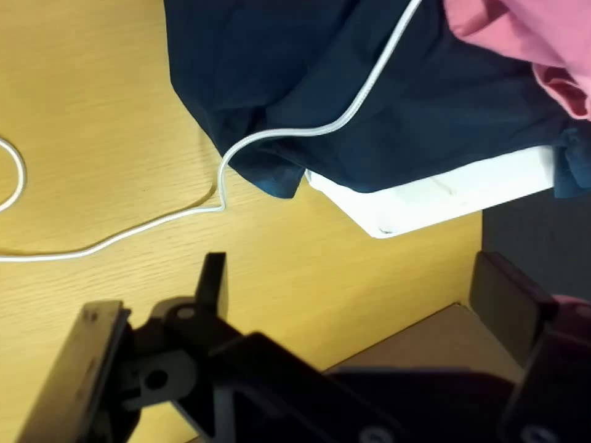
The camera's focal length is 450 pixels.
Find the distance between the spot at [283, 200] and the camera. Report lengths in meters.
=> 0.509 m
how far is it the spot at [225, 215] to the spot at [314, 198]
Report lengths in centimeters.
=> 10.4 cm
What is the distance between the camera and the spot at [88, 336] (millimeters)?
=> 101 mm
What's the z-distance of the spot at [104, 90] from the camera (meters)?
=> 0.423 m
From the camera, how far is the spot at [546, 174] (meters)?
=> 0.382 m
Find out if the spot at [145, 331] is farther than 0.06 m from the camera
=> yes
